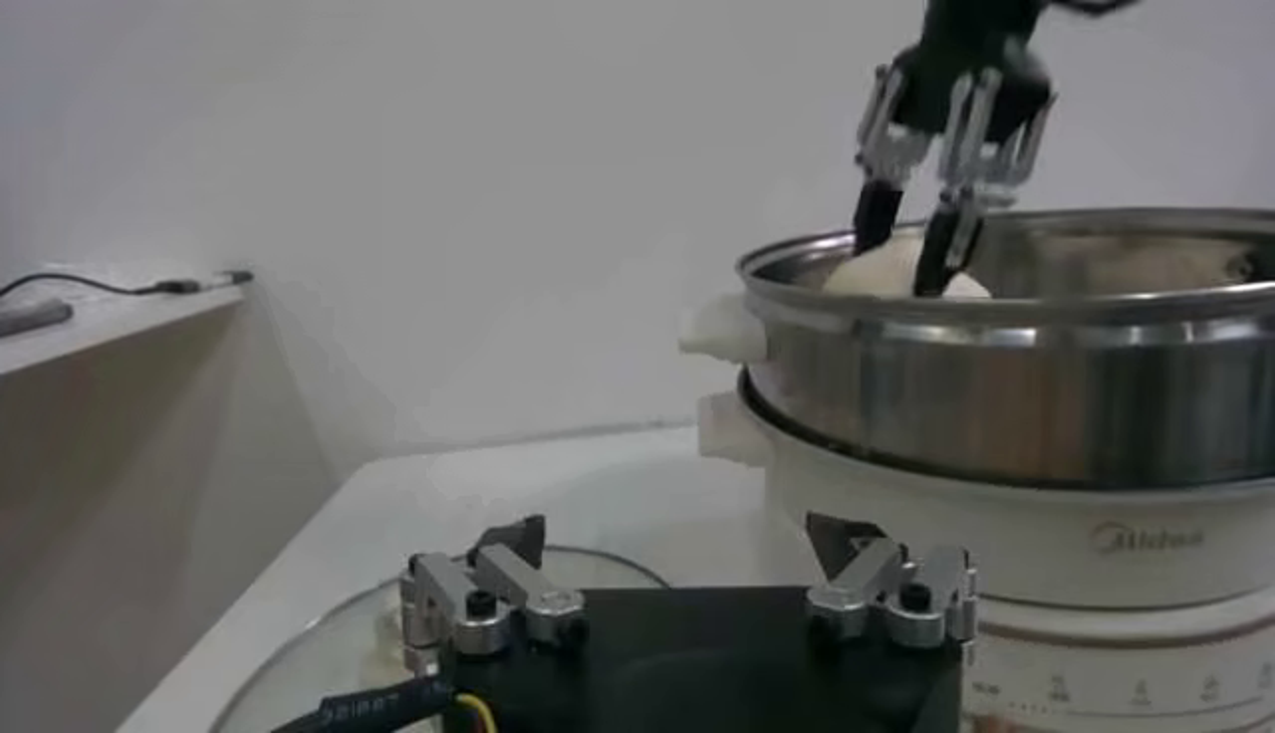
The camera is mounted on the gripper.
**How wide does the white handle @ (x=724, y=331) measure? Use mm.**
~45 millimeters

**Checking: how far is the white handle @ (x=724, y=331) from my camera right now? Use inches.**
~13.6 inches

